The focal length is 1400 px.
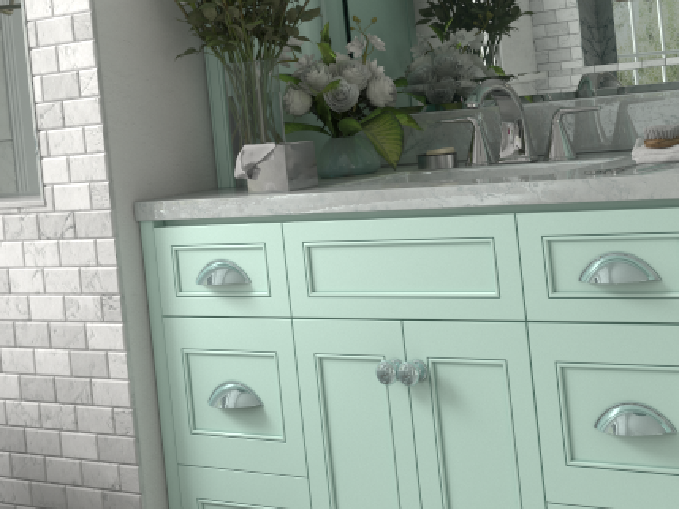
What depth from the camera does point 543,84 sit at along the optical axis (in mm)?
3434

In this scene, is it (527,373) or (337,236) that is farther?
(337,236)

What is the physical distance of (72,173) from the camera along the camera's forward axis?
11.1 ft

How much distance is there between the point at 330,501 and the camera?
3131mm

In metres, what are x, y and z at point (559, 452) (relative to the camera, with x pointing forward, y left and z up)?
(2.74, -0.42, -0.38)

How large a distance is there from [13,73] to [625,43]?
1.62 metres

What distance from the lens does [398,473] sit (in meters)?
3.00

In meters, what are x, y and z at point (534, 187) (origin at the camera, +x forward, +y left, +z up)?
(2.67, -0.37, 0.13)

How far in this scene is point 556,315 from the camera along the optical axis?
8.85 ft

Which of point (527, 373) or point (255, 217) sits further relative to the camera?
point (255, 217)

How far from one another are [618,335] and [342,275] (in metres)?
0.65

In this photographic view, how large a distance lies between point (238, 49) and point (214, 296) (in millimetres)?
691

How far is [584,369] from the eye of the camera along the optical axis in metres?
2.69

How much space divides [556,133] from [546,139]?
23 cm

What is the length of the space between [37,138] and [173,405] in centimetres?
73

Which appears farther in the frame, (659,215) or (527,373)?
(527,373)

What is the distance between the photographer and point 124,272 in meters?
3.35

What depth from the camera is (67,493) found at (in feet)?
11.7

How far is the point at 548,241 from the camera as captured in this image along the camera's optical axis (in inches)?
106

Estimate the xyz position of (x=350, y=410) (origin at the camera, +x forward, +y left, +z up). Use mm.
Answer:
(3060, -25, -329)

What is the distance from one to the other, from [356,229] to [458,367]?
36 centimetres

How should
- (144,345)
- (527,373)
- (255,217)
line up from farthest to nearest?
(144,345) > (255,217) > (527,373)

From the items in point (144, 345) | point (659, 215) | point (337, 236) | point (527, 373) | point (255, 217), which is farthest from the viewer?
point (144, 345)
